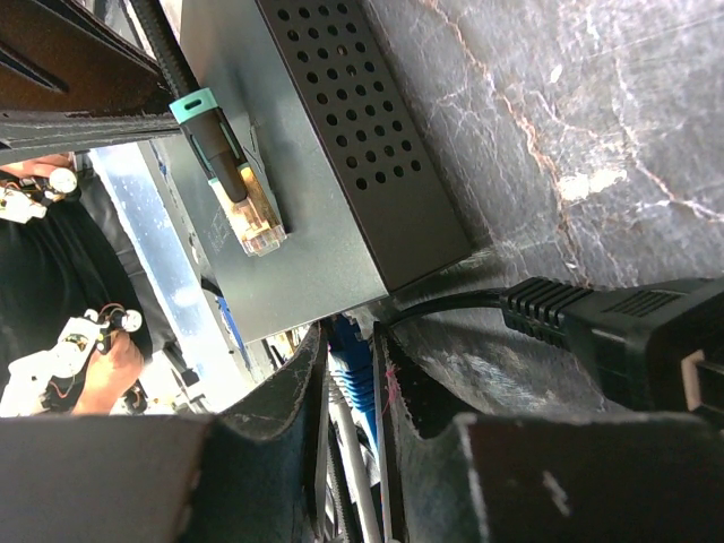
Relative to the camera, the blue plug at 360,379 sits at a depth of 144 mm.
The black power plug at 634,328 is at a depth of 64 mm.
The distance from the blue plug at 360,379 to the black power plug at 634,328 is 94 mm.
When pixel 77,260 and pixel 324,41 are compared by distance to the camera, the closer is pixel 324,41.
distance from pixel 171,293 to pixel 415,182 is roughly 574 mm
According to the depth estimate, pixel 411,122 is 105 mm from the camera.
